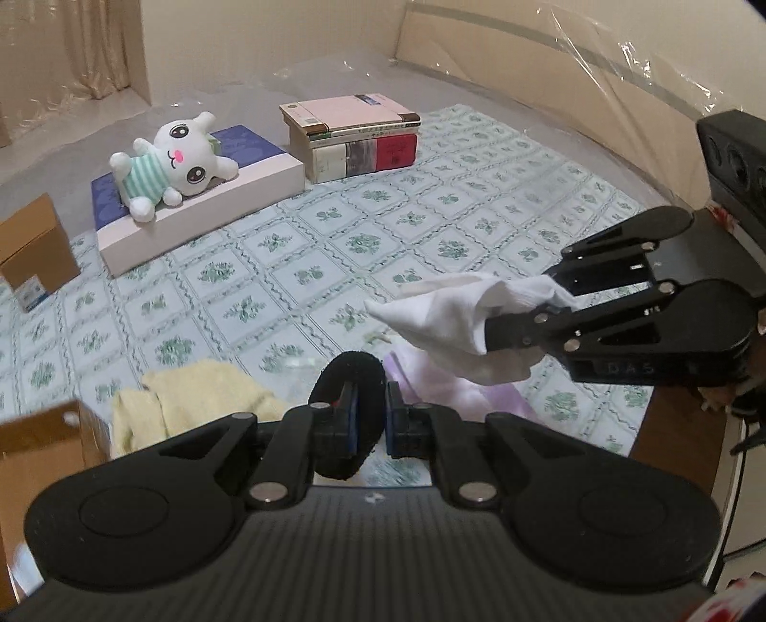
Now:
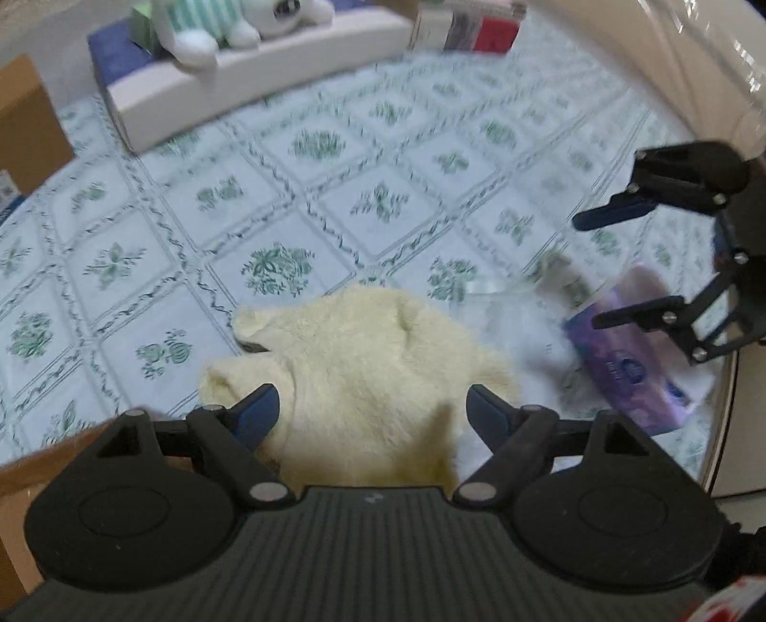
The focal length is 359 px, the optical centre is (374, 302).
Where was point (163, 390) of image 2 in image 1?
[104, 410]
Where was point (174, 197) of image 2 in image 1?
[130, 306]
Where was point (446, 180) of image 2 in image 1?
[300, 289]
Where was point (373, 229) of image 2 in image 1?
[235, 326]
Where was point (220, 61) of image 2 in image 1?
[158, 216]
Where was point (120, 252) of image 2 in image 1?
[97, 335]
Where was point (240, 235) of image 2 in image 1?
[158, 330]
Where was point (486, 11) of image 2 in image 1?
[377, 131]
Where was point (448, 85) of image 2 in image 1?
[332, 209]
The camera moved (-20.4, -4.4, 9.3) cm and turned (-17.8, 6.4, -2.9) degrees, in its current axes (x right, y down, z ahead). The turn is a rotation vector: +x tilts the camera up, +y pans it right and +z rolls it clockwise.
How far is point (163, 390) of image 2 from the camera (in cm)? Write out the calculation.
Match in image 1: (104, 410)
Lens distortion: too large to triangulate
Depth ~ 19.0 cm
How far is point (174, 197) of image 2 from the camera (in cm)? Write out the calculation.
Match in image 1: (130, 306)
Lens distortion: too large to triangulate
Depth ~ 24.6 cm
